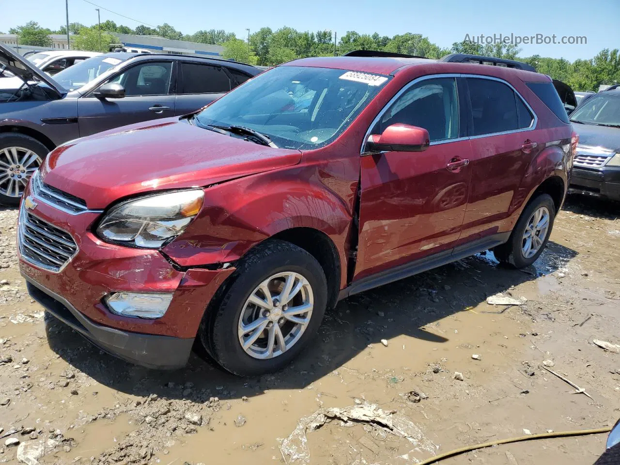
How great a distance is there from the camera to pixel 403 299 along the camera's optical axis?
13.8ft

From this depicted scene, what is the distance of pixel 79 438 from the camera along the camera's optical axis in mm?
2408

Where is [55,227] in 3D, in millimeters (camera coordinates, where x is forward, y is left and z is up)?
(2588, 1301, 24)

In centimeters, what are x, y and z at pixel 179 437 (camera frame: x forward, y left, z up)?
(248, 64, -100)

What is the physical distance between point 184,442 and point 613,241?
628cm

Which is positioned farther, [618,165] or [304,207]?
[618,165]

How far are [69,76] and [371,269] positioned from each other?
5656 mm

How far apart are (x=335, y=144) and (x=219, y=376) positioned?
1.54m

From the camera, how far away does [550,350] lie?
3.69m

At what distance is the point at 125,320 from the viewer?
2.47 meters

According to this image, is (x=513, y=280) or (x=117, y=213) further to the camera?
(x=513, y=280)

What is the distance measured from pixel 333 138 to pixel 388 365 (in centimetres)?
149

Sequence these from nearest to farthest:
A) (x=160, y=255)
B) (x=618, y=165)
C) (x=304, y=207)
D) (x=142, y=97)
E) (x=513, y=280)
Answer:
(x=160, y=255), (x=304, y=207), (x=513, y=280), (x=142, y=97), (x=618, y=165)

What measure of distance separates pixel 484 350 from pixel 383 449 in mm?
1396

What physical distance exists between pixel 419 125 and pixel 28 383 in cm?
289

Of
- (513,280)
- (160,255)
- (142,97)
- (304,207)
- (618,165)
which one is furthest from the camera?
(618,165)

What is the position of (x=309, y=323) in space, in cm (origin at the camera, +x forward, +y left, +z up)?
(306, 0, -55)

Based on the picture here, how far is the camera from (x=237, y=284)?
8.47ft

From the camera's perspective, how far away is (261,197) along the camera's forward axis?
266 centimetres

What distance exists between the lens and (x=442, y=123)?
3.71 metres

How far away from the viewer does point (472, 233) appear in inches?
166

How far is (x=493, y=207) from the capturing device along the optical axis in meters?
4.26

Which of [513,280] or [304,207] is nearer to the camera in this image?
[304,207]
